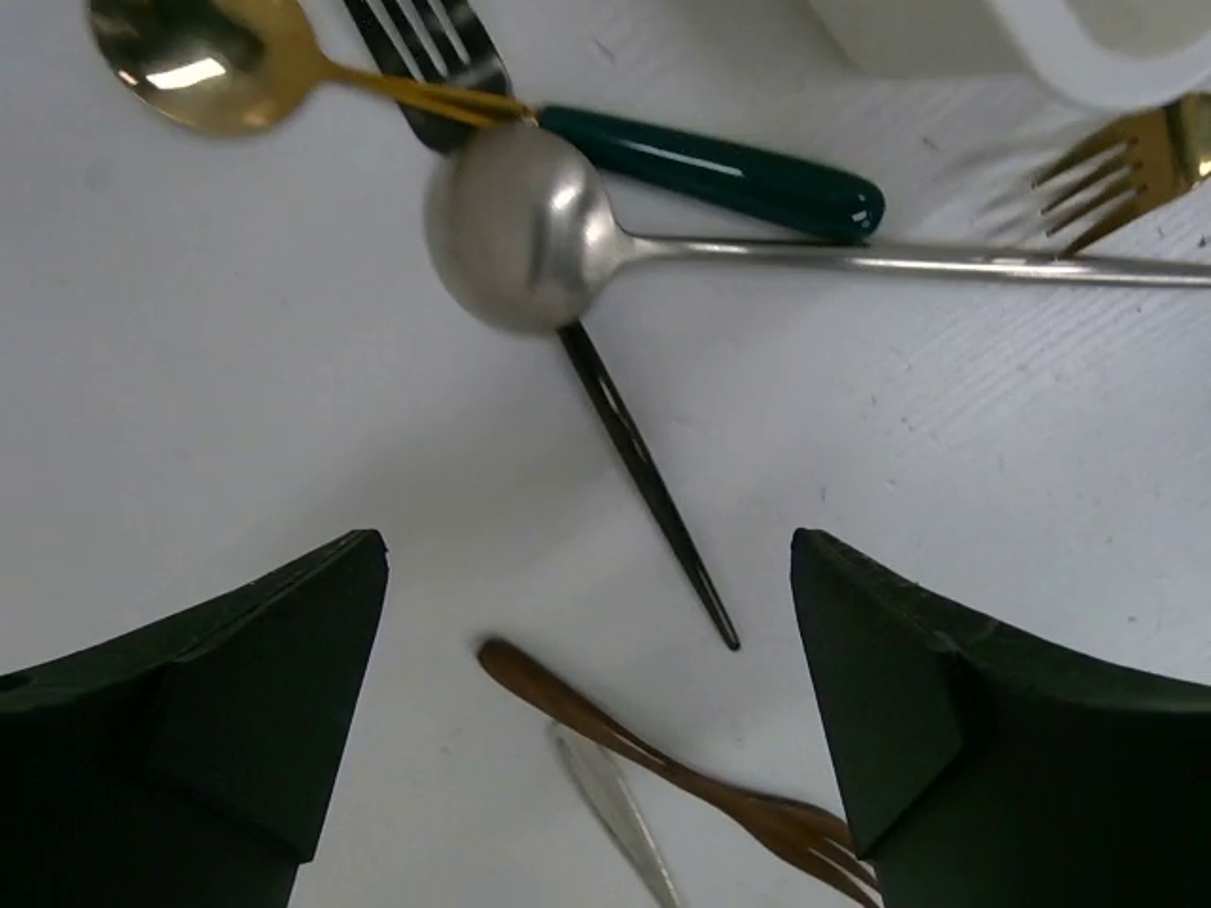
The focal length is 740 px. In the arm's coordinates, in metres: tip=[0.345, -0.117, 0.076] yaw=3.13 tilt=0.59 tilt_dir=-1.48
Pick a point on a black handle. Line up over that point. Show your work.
Black handle: at (644, 475)
Going straight down, the gripper lands at: (605, 458)
Error right in the image ≈ 0.011 m
Error up in the image ≈ -0.004 m
Image right, in the arm's axes = (cos(yaw), sin(yaw)) = (cos(3.13), sin(3.13)) = (-1.000, 0.012)
Image up, in the arm's axes = (-sin(yaw), cos(yaw)) = (-0.012, -1.000)
Move = error right × image right + error up × image up = 0.011 × (-1.000, 0.012) + (-0.004) × (-0.012, -1.000) = (-0.011, 0.004) m
Goal = tip + move = (0.345, -0.117) + (-0.011, 0.004) = (0.334, -0.113) m
Length of the move = √((-0.011)² + 0.004²) = 0.012 m
Already lined up (within 0.02 m)? 0.012 < 0.02, so yes
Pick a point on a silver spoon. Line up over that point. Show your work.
Silver spoon: at (513, 227)
Going straight down, the gripper lands at: (605, 458)
Error right in the image ≈ -0.021 m
Error up in the image ≈ 0.062 m
Image right, in the arm's axes = (cos(yaw), sin(yaw)) = (cos(3.13), sin(3.13)) = (-1.000, 0.012)
Image up, in the arm's axes = (-sin(yaw), cos(yaw)) = (-0.012, -1.000)
Move = error right × image right + error up × image up = -0.021 × (-1.000, 0.012) + 0.062 × (-0.012, -1.000) = (0.020, -0.062) m
Goal = tip + move = (0.345, -0.117) + (0.020, -0.062) = (0.365, -0.179) m
Length of the move = √(0.020² + (-0.062)²) = 0.065 m
Already lined up (within 0.02 m)? 0.065 ≥ 0.02, so no
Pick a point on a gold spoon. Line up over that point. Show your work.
Gold spoon: at (192, 46)
Going straight down, the gripper lands at: (605, 458)
Error right in the image ≈ -0.088 m
Error up in the image ≈ 0.100 m
Image right, in the arm's axes = (cos(yaw), sin(yaw)) = (cos(3.13), sin(3.13)) = (-1.000, 0.012)
Image up, in the arm's axes = (-sin(yaw), cos(yaw)) = (-0.012, -1.000)
Move = error right × image right + error up × image up = -0.088 × (-1.000, 0.012) + 0.100 × (-0.012, -1.000) = (0.087, -0.101) m
Goal = tip + move = (0.345, -0.117) + (0.087, -0.101) = (0.432, -0.218) m
Length of the move = √(0.087² + (-0.101)²) = 0.133 m
Already lined up (within 0.02 m)? 0.133 ≥ 0.02, so no
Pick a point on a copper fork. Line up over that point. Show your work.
Copper fork: at (644, 740)
Going straight down, the gripper lands at: (605, 458)
Error right in the image ≈ 0.011 m
Error up in the image ≈ -0.098 m
Image right, in the arm's axes = (cos(yaw), sin(yaw)) = (cos(3.13), sin(3.13)) = (-1.000, 0.012)
Image up, in the arm's axes = (-sin(yaw), cos(yaw)) = (-0.012, -1.000)
Move = error right × image right + error up × image up = 0.011 × (-1.000, 0.012) + (-0.098) × (-0.012, -1.000) = (-0.010, 0.098) m
Goal = tip + move = (0.345, -0.117) + (-0.010, 0.098) = (0.335, -0.019) m
Length of the move = √((-0.010)² + 0.098²) = 0.099 m
Already lined up (within 0.02 m)? 0.099 ≥ 0.02, so no
